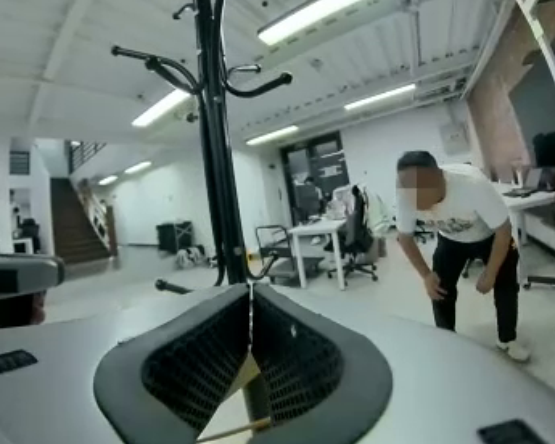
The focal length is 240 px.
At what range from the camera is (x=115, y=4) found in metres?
1.168

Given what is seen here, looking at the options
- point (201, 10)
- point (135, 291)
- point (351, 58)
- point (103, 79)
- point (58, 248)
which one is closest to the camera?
point (201, 10)

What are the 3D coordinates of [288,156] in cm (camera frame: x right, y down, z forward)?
(25.7, -136.4, 499.8)

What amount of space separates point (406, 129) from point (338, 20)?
3.350 meters

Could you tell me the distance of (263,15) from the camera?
1.764m

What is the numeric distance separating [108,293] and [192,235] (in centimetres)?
216.0

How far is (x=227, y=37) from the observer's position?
79.05 inches

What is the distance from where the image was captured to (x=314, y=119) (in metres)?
4.641

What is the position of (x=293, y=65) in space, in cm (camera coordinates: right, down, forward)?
(26.9, -209.8, 284.0)

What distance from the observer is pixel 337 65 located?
303.5 centimetres

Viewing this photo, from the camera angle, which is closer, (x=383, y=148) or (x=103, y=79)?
(x=103, y=79)

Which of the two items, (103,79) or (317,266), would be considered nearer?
(103,79)

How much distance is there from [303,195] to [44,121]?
4.278 metres

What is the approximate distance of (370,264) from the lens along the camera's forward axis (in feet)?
11.215

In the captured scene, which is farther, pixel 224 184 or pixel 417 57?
pixel 417 57

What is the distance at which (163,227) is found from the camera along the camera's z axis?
5341mm

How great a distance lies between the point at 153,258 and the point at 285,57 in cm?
534.1

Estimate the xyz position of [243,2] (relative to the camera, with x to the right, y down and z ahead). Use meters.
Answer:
(-0.249, -1.895, 1.550)

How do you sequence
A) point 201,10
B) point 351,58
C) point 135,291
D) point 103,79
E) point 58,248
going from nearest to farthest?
point 201,10
point 103,79
point 351,58
point 135,291
point 58,248

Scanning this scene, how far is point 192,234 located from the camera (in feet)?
17.078

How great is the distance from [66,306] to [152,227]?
295.2cm

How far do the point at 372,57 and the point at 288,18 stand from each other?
212.2cm

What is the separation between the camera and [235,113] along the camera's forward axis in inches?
166.86
